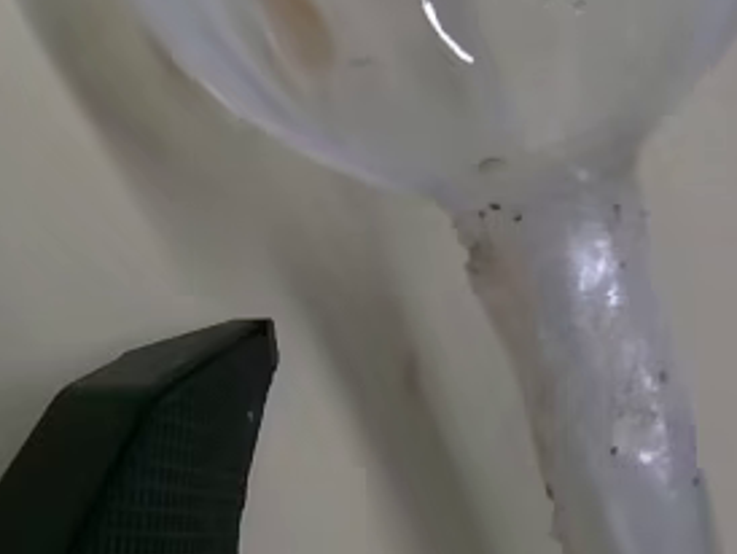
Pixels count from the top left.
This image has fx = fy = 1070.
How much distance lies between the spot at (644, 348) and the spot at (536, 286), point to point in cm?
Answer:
1.3 cm
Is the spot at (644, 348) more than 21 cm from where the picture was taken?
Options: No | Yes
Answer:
No
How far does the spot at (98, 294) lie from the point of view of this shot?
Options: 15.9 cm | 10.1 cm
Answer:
10.1 cm
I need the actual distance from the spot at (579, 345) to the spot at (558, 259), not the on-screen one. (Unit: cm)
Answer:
1.0 cm
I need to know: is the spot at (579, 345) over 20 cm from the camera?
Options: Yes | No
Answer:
No
